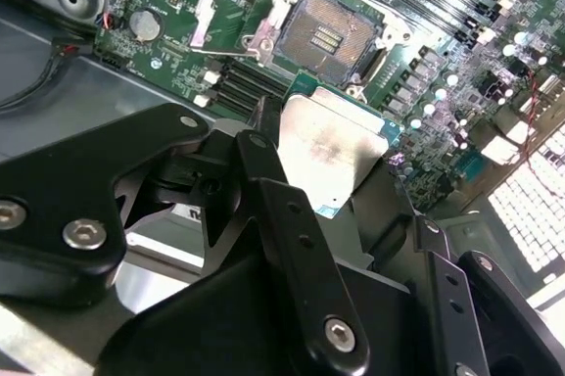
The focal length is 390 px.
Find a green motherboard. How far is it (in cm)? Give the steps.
Position in the image: (428, 30)
Edge pixels: (132, 73), (562, 73)
Apparent span = 562 - 132 = 430 px
Actual span ≈ 30.9 cm
Depth = focal length · actual span / apparent span = 390 · 30.9 / 430 = 28.0 cm
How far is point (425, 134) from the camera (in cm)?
30.9
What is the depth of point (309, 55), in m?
0.272
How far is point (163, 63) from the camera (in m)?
0.281
